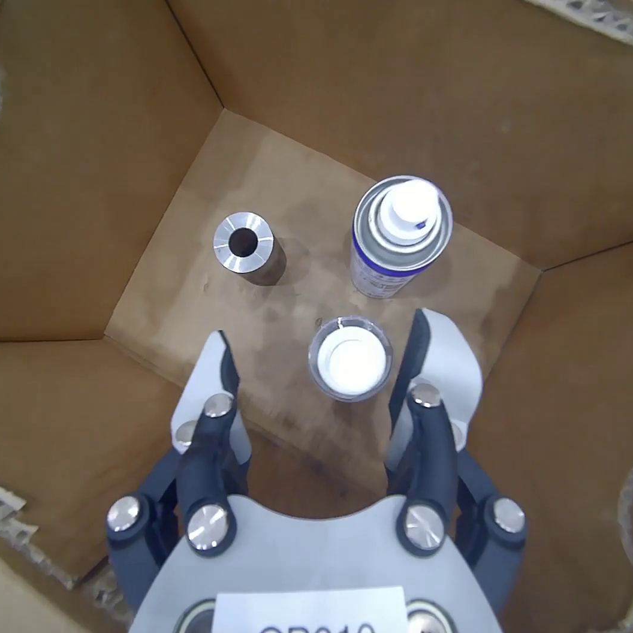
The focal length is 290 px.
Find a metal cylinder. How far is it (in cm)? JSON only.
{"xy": [246, 248], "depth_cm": 19.5}
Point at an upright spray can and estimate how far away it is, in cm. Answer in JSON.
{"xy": [402, 236], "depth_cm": 11.6}
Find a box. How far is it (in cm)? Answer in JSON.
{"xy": [376, 89], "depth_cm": 14.4}
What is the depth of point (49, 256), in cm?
17.0
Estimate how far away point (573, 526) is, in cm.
10.7
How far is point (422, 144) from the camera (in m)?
0.166
